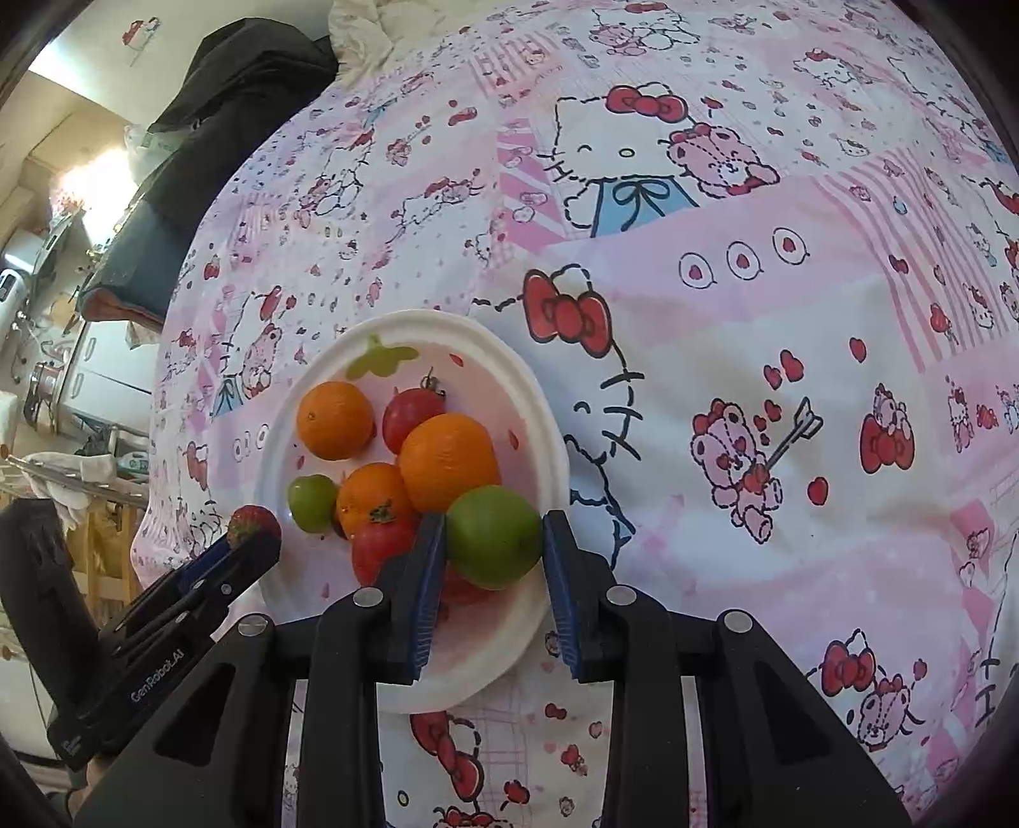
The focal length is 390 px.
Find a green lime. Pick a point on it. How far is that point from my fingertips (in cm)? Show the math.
Where the fingertips would meet: pixel (497, 531), depth ≈ 12.9 cm
Green lime: pixel (494, 537), depth ≈ 11.4 cm
Forward = object depth - fingertip depth = 11.4 - 12.9 = -1.5 cm
Right of the fingertips ≈ -0.1 cm
Down from the fingertips ≈ -0.3 cm
Total distance = √(forward² + right² + down²) = √((-1.5)² + (-0.1)² + (-0.3)²) = 1.5 cm
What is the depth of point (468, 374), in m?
0.179
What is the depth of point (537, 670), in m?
0.132
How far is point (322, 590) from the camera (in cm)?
19.7
